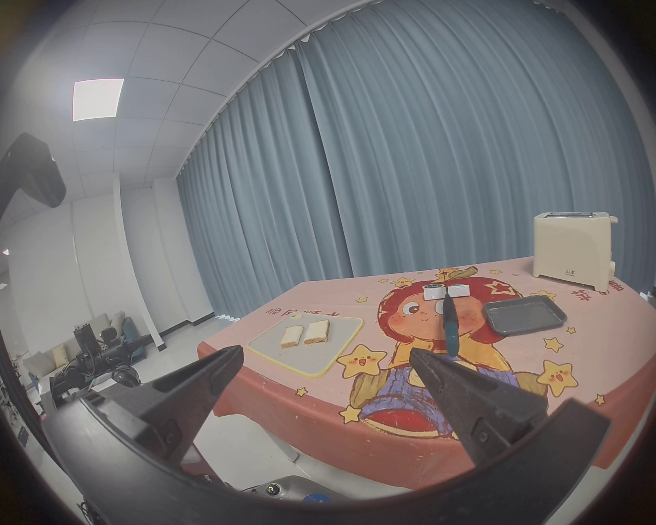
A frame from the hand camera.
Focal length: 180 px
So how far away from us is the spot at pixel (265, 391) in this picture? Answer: 25.9 cm
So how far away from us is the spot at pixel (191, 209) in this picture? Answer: 253.8 cm
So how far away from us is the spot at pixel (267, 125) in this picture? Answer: 134.4 cm
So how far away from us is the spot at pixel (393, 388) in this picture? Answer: 21.0 cm
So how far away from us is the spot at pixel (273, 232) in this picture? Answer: 169.3 cm
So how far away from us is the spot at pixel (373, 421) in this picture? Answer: 17.0 cm
